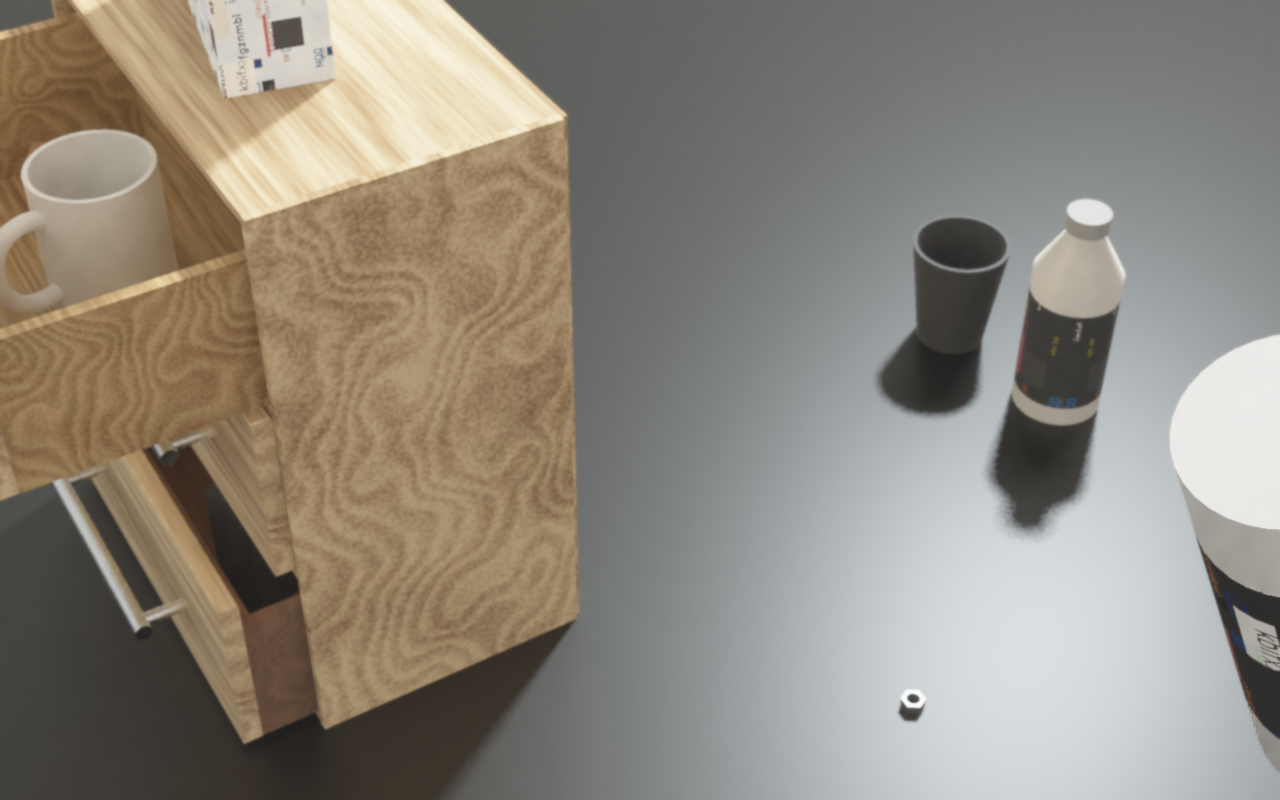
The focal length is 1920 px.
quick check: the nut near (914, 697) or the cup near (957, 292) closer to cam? The nut.
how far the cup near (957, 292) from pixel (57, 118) About 0.630 metres.
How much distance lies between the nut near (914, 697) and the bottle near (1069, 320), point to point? About 0.301 metres.
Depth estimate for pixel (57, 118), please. About 1.149 metres.
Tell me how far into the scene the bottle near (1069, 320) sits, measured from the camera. About 1.310 metres.
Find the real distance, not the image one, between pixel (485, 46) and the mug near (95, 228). About 0.228 metres.
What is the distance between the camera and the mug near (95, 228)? About 0.998 metres.
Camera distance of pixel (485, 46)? About 1.040 metres.
